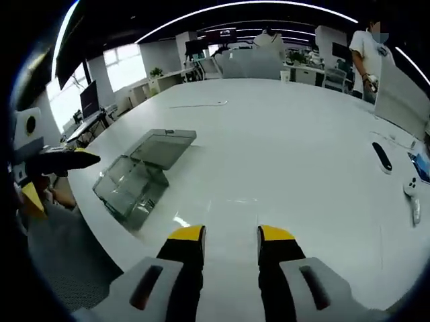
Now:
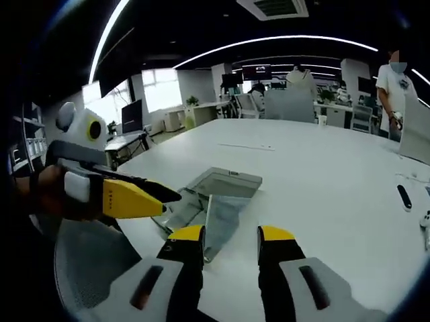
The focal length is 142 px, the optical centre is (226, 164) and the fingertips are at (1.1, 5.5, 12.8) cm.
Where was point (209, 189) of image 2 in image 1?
[147, 152]
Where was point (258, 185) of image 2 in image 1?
[191, 140]
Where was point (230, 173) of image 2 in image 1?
[166, 132]
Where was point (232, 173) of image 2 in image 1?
[169, 132]
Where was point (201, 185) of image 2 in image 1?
[139, 149]
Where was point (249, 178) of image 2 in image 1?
[183, 133]
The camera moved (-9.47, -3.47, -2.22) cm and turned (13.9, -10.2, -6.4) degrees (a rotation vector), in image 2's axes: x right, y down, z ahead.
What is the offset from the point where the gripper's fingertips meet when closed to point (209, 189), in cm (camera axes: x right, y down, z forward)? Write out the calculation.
In image 1: (147, 152)
Lens distortion: too large to triangulate
Depth by eye ≈ 35.5 cm
Right of the camera ≈ -4.4 cm
Down from the camera ≈ 6.4 cm
From the fingertips = (right, down, depth) - fingertips = (-4.4, 6.4, 35.5) - (1.1, 5.5, 12.8) = (-5.5, 0.9, 22.7) cm
Would closing now pinch that exact spot? no
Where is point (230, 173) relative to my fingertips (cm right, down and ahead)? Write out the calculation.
In image 1: (166, 132)
Lens distortion: too large to triangulate
Depth by eye ≈ 39.6 cm
Right of the camera = (x - centre x) · depth / focal length = (230 - 226) · 39.6 / 142 = 1.1 cm
Down from the camera = (y - centre y) · depth / focal length = (173 - 164) · 39.6 / 142 = 2.5 cm
From the fingertips = (right, down, depth) - fingertips = (1.1, 2.5, 39.6) - (1.1, 5.5, 12.8) = (0.0, -3.0, 26.8) cm
Would closing now pinch that exact spot? no
